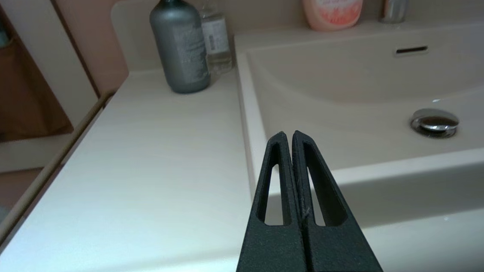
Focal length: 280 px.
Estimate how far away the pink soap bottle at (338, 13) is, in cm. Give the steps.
Physical size ≈ 10.3 cm
Opposite edges: (305, 13), (360, 13)
Size in pixels = 360 − 305 = 55 px
Depth = focal length × physical size / size in pixels = 280 × 10.3 / 55 = 52.4 cm
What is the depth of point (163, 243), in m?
0.241
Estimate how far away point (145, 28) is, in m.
0.528
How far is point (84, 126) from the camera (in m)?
0.462
